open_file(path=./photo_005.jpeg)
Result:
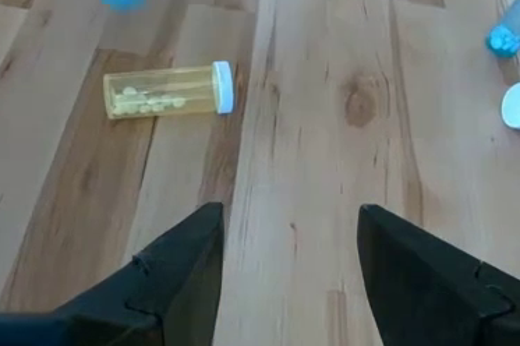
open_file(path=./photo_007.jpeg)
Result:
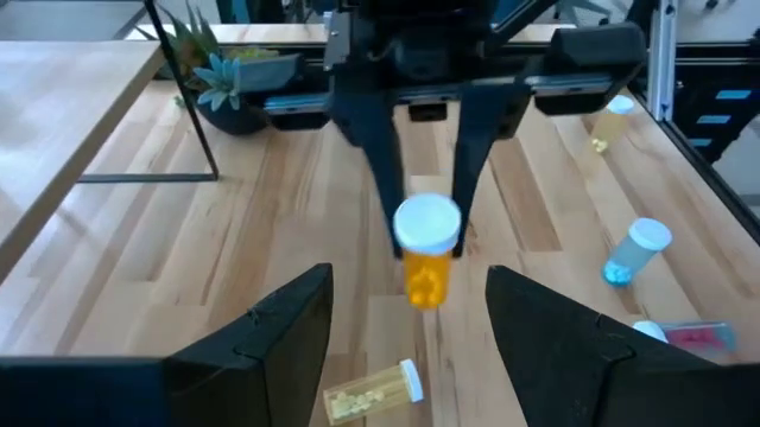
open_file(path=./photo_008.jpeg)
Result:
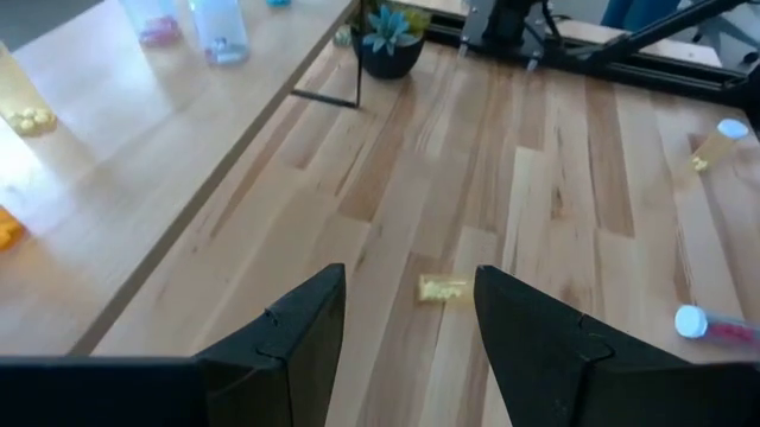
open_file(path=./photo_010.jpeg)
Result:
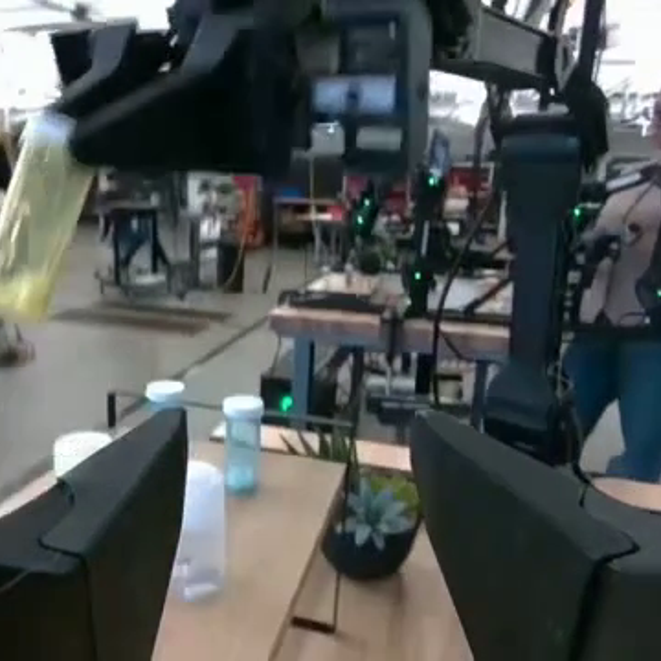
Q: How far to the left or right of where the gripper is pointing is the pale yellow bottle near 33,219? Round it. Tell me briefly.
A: 8 cm to the left.
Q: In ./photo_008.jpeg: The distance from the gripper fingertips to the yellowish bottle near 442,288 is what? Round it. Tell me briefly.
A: Something like 25 cm.
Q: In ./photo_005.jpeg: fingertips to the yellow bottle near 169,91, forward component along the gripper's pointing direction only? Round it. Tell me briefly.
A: About 14 cm, forward only.
